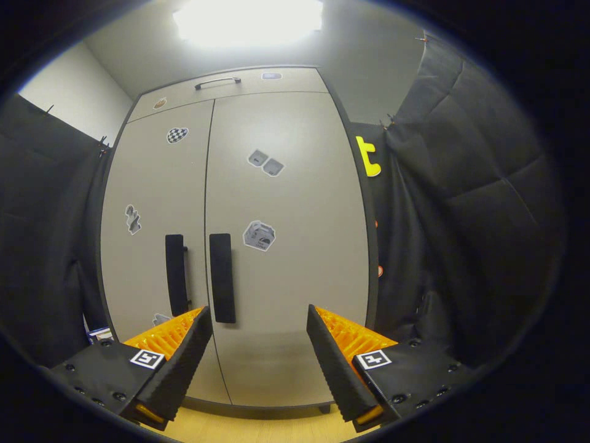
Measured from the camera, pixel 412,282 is 79.1 cm away.
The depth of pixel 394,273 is 83.4 cm.
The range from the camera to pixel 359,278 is 27.4 cm.
